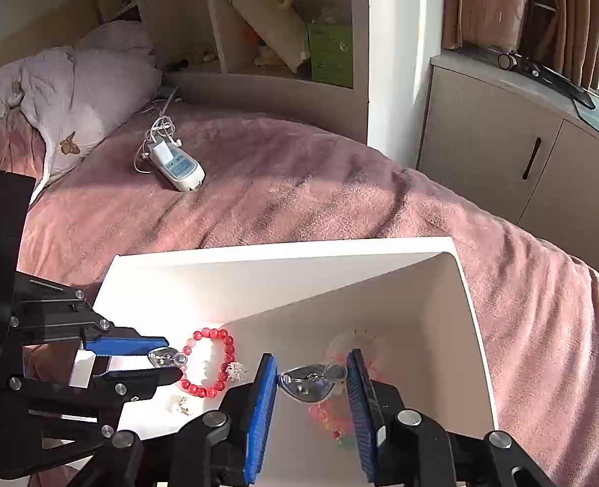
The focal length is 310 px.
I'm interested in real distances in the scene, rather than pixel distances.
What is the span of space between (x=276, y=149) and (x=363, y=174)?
148 mm

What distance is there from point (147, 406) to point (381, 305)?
0.247m

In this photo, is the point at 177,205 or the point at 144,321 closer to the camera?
the point at 144,321

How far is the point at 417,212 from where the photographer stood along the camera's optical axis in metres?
0.355

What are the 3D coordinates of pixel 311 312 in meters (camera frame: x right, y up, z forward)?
(0.011, -0.061, 0.269)

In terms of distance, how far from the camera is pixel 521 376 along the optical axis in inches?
8.12

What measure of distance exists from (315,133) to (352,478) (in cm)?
48.3

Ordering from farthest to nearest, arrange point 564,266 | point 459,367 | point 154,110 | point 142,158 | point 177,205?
point 154,110 > point 142,158 > point 177,205 > point 564,266 > point 459,367

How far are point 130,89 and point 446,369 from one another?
3.009 ft

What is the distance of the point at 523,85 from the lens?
543 mm

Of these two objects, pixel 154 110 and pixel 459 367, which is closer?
pixel 459 367

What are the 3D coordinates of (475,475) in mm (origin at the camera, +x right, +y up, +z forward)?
(46, -59, 52)

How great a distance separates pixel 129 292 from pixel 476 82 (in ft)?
2.652

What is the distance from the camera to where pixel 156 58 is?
2.462ft

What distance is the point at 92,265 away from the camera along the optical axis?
38.1 cm

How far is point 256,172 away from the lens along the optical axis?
440mm

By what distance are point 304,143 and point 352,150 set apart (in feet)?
0.255

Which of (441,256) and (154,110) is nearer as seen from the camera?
(441,256)

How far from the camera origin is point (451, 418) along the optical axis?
173 mm

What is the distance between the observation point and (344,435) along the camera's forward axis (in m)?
0.206

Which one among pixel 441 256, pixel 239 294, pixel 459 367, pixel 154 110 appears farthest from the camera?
pixel 154 110

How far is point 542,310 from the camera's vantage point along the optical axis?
0.795 ft

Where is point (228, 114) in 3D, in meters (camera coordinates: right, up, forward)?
(-0.150, 0.276, 0.597)
